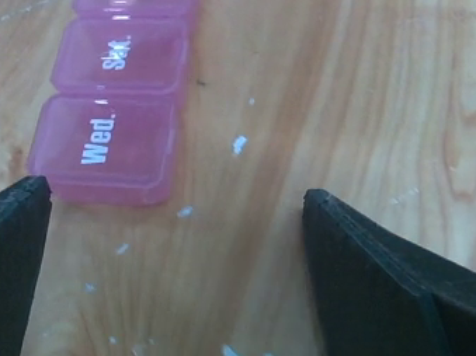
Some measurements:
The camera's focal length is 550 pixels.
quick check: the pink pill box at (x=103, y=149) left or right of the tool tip left
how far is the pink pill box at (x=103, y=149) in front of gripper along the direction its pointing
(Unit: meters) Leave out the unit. 0.010
